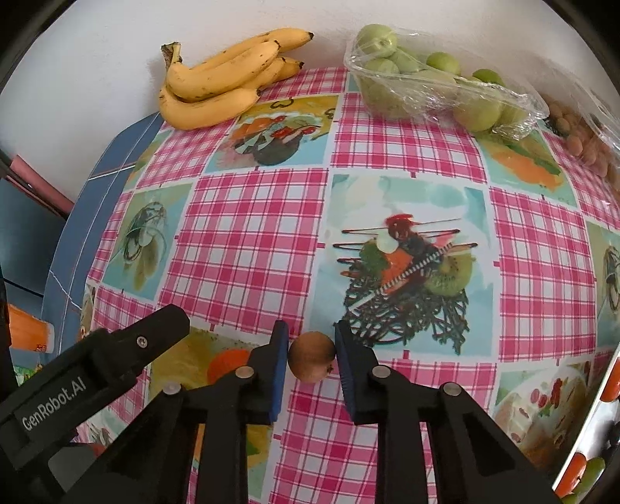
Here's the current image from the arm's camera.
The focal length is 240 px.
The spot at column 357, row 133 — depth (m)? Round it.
Close to 0.17 m.
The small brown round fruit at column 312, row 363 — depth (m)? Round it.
Close to 0.11 m.
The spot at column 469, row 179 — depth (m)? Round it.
Close to 0.14 m.
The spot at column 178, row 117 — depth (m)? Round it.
Close to 0.23 m.
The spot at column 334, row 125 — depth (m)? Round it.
Close to 0.19 m.
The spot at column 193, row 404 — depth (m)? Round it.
Close to 0.06 m.
